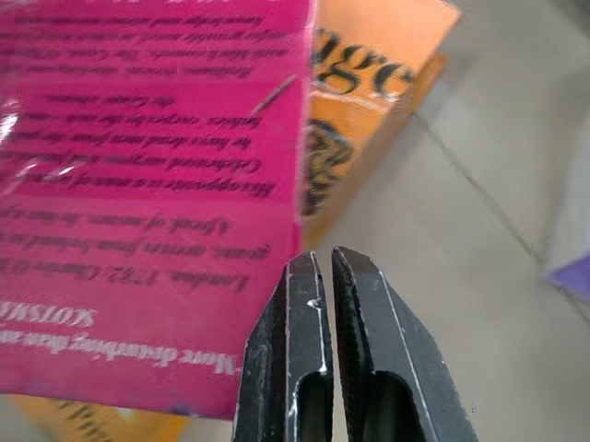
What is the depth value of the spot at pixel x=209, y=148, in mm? 115 millimeters, roughly.
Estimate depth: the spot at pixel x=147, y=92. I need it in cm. The camera is 12.1 centimeters from the spot at pixel x=147, y=92.
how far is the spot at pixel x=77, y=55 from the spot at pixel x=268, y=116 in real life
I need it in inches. Close to 3.0 inches.
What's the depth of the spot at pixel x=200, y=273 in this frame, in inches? Estimated at 4.0 inches.
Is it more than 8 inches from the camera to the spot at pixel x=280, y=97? no
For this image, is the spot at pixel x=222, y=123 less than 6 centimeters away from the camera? no
